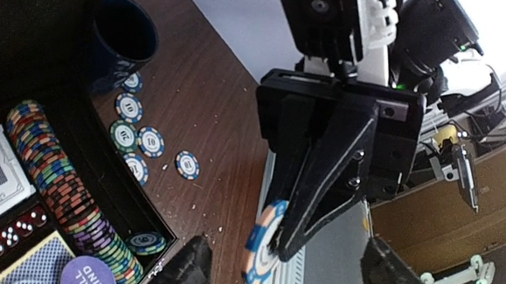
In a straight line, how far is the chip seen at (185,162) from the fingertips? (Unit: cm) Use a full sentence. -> The distance from the fingertips to the chip seen at (185,162) is 31.8 cm.
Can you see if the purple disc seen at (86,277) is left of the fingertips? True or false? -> true
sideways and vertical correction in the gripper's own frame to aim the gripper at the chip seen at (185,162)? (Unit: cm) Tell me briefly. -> Move the gripper 13.8 cm left and 14.6 cm down.
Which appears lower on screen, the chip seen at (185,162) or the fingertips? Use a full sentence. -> The fingertips are lower in the image.
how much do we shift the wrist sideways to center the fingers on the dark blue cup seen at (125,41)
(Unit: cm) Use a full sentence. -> The arm's lateral step to align the jaws with the dark blue cup seen at (125,41) is 19.9 cm left.
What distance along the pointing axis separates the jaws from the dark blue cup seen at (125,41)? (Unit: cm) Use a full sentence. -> Counting only the direction the gripper points, the dark blue cup seen at (125,41) is ahead of the jaw tips by 25.7 cm.
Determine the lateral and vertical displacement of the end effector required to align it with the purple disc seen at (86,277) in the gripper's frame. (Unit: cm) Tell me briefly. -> Shift 15.5 cm left and 10.6 cm down.
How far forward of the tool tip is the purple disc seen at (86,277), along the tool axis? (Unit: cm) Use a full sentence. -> Ignoring sideways offset, the purple disc seen at (86,277) is ahead of the fingertips along the gripper's pointing direction by 2.8 cm.
